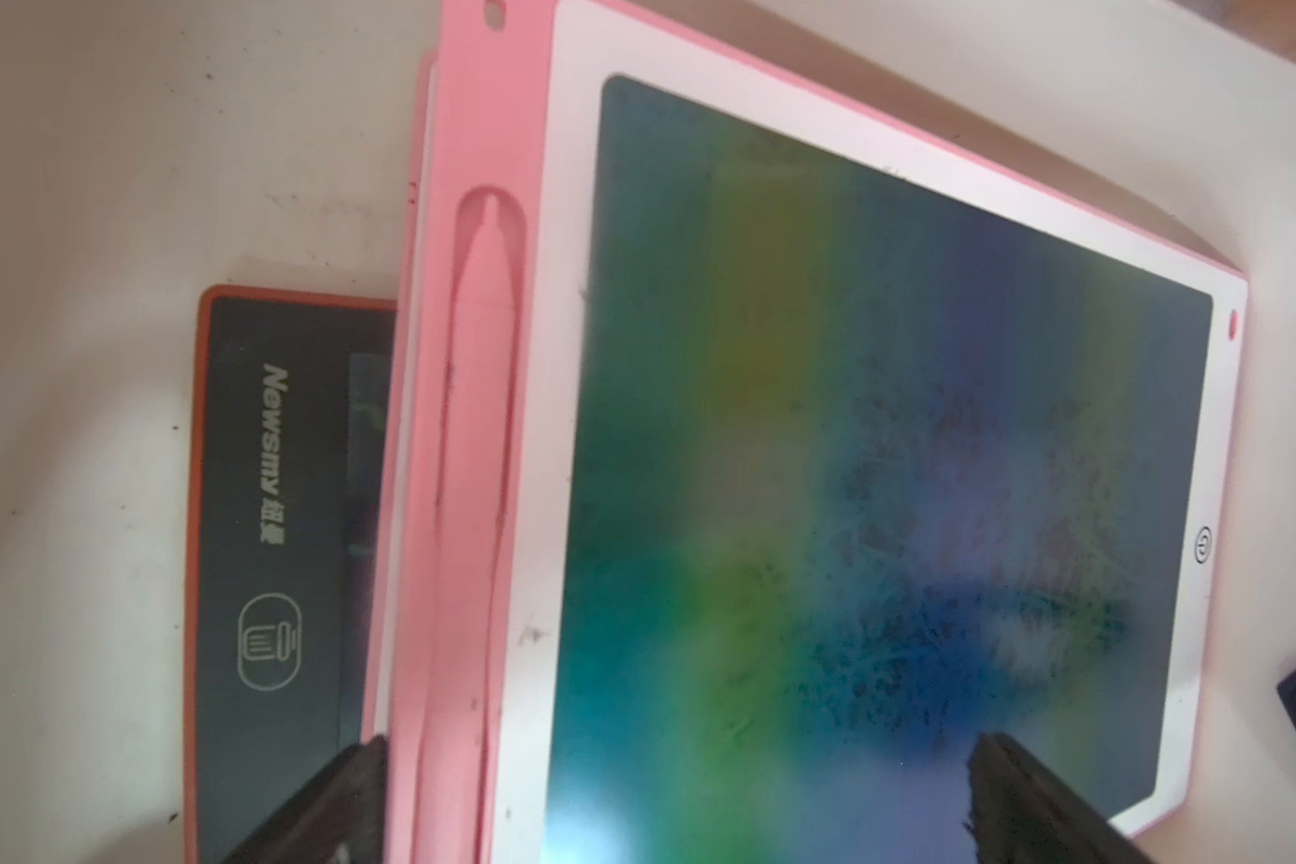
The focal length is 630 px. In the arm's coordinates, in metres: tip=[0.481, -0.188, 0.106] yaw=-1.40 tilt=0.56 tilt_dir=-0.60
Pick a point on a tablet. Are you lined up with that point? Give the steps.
Tablet: pixel (823, 474)
Spot straight below the gripper: (634, 697)
Gap right in the image: about 0.043 m
Gap up in the image: about 0.034 m
Image right, in the arm's axes = (cos(yaw), sin(yaw)) = (cos(-1.40), sin(-1.40)) = (0.170, -0.985)
Image up, in the arm's axes = (-sin(yaw), cos(yaw)) = (0.985, 0.170)
Move = gap right * image right + gap up * image up = 0.043 * (0.170, -0.985) + 0.034 * (0.985, 0.170) = (0.041, -0.037) m
Target = tip + move = (0.481, -0.188) + (0.041, -0.037) = (0.522, -0.225) m
Length of the move = sqrt(0.041^2 + (-0.037)^2) = 0.055 m
Lined up (within 0.02 m)? 0.055 >= 0.02, so no
